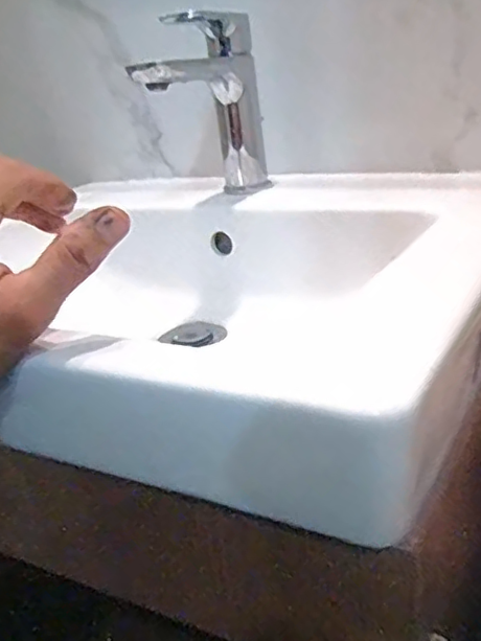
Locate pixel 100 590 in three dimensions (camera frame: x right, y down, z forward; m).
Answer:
(-0.086, 0.166, 0.388)

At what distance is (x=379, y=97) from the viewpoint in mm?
616

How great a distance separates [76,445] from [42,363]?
0.059m

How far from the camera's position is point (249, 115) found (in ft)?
1.916

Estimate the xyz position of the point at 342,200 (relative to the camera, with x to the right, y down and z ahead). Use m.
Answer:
(0.089, -0.105, 0.545)

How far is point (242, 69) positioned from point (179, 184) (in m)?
0.168

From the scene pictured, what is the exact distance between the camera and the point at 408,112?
60.0 centimetres

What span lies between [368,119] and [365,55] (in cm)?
5.9

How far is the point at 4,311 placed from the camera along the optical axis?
276mm

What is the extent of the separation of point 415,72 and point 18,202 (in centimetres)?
42.6

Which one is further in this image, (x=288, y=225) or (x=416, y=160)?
(x=416, y=160)

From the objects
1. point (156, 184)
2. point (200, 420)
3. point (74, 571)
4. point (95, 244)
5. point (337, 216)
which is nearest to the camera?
point (200, 420)

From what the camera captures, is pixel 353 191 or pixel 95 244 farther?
pixel 353 191

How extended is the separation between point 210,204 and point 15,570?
347mm

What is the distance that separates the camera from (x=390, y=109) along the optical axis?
61.2 centimetres

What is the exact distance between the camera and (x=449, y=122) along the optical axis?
1.873ft

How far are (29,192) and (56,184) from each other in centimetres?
1.7

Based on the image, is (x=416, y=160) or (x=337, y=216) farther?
(x=416, y=160)

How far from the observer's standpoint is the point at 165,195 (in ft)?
2.202

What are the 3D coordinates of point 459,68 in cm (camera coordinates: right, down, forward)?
(19.5, -22.4, 55.6)

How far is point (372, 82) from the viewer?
61.6 cm

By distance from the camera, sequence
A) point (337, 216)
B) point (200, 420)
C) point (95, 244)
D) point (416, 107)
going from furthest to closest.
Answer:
point (416, 107), point (337, 216), point (95, 244), point (200, 420)

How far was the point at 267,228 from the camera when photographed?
0.561m
